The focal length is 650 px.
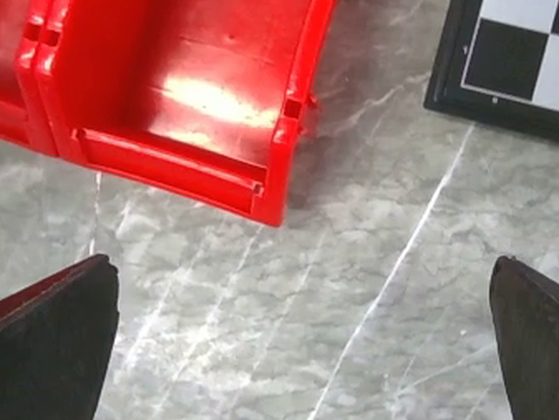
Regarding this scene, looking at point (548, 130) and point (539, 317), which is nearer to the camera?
point (539, 317)

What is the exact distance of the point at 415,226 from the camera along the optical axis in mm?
347

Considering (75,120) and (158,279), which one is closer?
(75,120)

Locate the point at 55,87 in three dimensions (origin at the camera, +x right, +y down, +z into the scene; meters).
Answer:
(-0.100, -0.055, 0.298)

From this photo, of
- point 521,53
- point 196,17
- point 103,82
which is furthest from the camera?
point 196,17

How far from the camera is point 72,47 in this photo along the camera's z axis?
29.9cm

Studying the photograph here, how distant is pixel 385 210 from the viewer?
349 millimetres

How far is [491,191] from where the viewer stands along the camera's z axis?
34.0 cm

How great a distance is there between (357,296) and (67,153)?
0.552 ft

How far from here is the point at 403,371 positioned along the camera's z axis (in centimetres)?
35.1

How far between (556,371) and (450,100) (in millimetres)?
237

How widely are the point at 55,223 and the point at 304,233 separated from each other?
0.468ft

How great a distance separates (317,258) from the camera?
1.169 ft

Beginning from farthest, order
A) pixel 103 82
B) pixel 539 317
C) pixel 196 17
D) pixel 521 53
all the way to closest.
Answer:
1. pixel 196 17
2. pixel 103 82
3. pixel 521 53
4. pixel 539 317

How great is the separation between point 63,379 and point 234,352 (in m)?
0.249

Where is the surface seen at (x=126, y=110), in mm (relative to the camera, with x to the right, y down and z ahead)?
(-84, -55, 366)

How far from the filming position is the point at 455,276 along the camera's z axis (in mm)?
345

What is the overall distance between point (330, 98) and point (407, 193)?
66 mm

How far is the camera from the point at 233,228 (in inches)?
14.33

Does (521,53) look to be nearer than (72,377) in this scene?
No

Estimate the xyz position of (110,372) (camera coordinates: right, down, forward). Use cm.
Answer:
(-9.5, 9.2, 37.9)

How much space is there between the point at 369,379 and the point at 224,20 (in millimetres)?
211

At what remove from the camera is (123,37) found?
1.118ft
